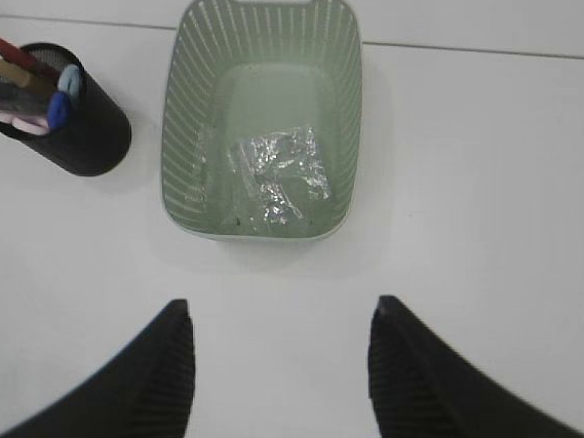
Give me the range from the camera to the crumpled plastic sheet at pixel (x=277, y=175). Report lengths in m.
About 0.463m.
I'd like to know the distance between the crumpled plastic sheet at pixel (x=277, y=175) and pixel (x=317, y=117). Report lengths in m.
About 0.075m apart.
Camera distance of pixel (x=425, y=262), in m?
The depth is 0.456m.
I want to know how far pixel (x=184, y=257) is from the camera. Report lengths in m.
Close to 0.470m.
